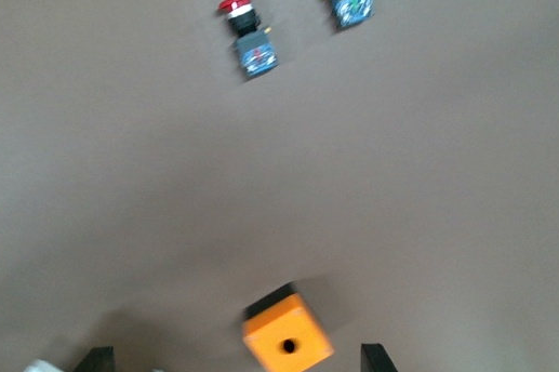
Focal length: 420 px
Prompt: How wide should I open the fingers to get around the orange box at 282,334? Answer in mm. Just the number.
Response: 82

